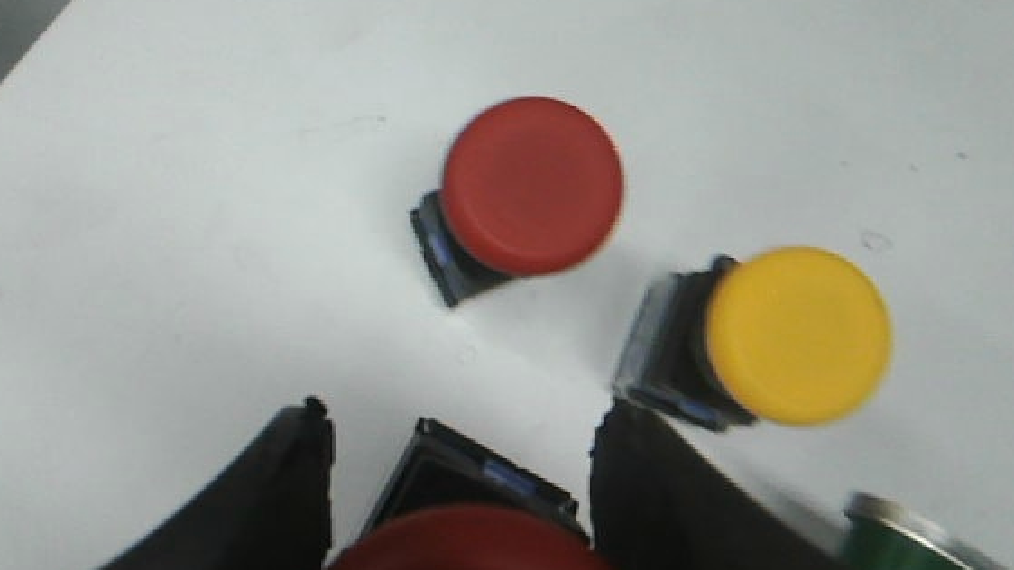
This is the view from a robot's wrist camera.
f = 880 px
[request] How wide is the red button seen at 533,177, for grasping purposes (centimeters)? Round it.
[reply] roughly 4cm
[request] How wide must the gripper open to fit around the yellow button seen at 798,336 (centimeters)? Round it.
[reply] Somewhere near 4cm.
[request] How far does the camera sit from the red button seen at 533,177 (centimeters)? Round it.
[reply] It's roughly 18cm from the lens.
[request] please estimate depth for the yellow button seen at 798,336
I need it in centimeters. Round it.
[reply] I'd say 18cm.
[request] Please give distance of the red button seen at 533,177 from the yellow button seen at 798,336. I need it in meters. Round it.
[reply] Roughly 0.06m in a straight line.
